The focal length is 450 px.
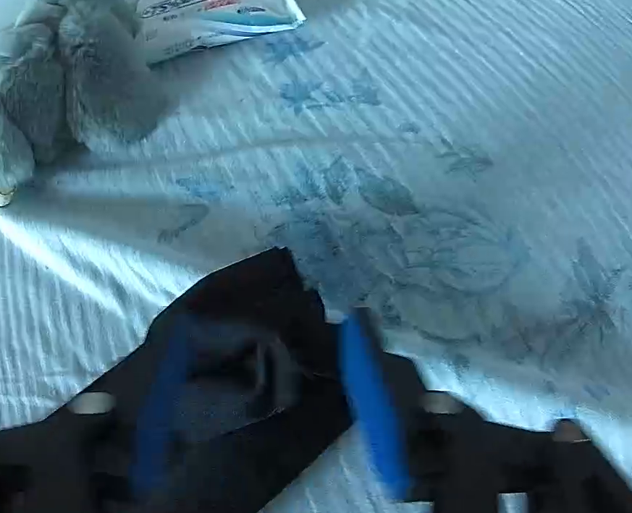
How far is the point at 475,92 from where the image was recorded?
0.714 ft

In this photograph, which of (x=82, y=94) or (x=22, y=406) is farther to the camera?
(x=82, y=94)

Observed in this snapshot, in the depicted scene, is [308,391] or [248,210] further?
[248,210]

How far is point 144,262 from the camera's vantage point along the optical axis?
0.626 ft

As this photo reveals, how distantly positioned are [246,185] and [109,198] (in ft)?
0.249

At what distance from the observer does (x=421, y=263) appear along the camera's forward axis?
0.189 meters

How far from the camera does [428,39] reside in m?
0.235

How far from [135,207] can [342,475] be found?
0.162 m

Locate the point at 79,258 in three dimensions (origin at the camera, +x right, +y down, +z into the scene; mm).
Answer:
(-117, 3, 201)

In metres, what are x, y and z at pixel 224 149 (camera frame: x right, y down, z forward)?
(-0.047, -0.055, 0.224)

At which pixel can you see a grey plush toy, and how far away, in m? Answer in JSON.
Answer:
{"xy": [65, 74], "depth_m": 0.208}

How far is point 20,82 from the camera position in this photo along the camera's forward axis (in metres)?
0.195

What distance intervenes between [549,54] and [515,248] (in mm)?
130

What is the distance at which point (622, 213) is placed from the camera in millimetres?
182

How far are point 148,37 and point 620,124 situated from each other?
0.287m

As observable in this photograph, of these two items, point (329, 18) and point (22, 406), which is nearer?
point (22, 406)

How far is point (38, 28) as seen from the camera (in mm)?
201

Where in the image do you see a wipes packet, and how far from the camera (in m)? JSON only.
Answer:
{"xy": [217, 9], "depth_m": 0.241}

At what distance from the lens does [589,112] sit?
0.204m
